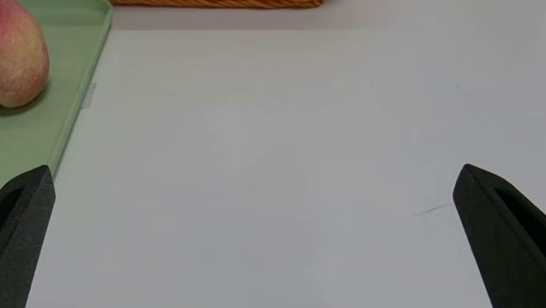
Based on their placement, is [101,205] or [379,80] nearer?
[101,205]

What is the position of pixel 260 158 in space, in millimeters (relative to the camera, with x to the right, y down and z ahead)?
(-8, 3, 303)

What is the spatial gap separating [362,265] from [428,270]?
30 millimetres

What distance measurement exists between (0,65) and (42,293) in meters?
0.14

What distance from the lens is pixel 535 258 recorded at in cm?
9.0

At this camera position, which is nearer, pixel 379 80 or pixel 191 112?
pixel 191 112

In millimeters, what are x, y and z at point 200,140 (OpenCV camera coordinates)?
(-44, -8, 313)

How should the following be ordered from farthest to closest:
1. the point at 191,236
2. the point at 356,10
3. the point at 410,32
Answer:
1. the point at 356,10
2. the point at 410,32
3. the point at 191,236

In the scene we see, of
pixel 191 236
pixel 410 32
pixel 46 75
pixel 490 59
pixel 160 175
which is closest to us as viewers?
pixel 191 236

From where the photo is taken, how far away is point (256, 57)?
1.307 ft

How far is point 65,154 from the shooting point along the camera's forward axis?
0.29 m

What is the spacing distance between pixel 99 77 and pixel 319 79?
0.501 ft

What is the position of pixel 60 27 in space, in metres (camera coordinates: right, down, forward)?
(-0.170, -0.101, 0.411)

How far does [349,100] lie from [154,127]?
0.423 ft

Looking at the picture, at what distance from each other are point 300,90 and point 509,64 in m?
0.16

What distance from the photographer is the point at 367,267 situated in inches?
9.62

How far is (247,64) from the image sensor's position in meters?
0.39

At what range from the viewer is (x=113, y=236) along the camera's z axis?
0.805 feet

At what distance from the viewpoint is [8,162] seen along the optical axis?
279mm

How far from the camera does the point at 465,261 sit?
0.25 meters

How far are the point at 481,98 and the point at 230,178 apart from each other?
0.612ft

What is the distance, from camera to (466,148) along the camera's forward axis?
0.33m

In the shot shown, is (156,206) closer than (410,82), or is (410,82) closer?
(156,206)
